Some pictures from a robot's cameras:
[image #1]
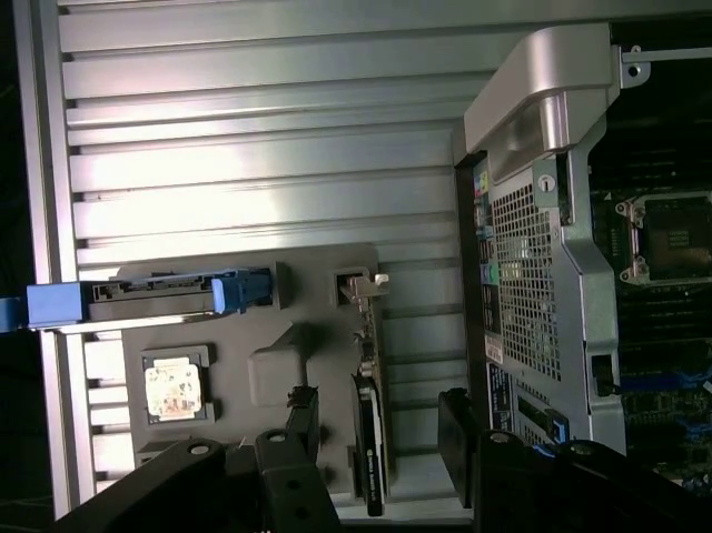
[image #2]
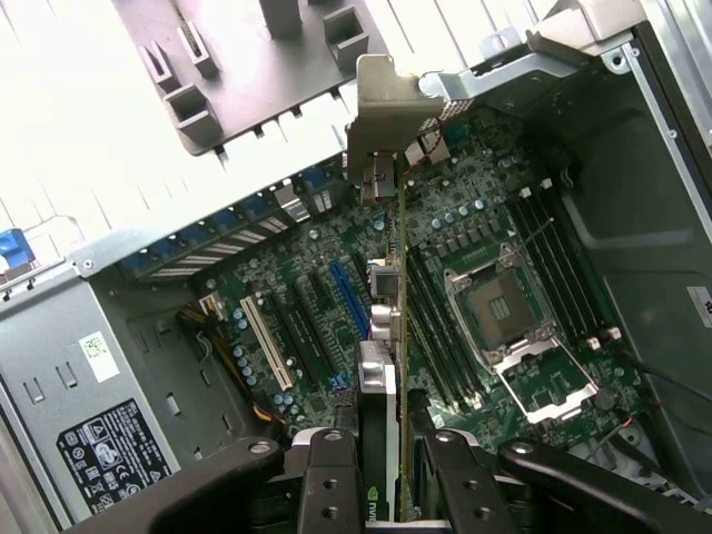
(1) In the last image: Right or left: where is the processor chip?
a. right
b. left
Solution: a. right
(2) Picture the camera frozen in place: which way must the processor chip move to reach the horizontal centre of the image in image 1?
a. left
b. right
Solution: b. right
